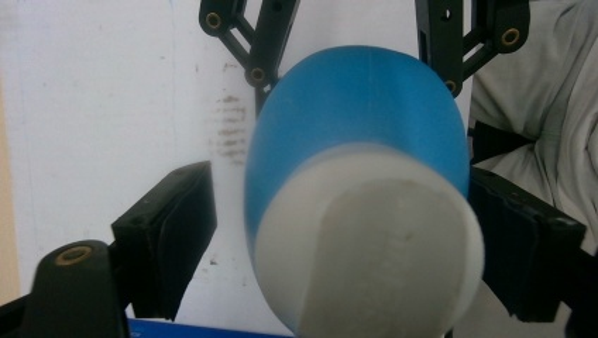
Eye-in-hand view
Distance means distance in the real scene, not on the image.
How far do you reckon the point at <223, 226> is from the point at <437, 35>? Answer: 0.288 m
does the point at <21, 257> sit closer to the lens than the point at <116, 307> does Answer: nope
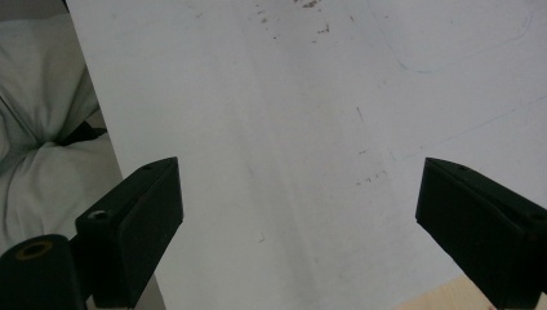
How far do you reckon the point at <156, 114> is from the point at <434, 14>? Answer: 0.316 m
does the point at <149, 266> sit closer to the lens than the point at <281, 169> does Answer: yep
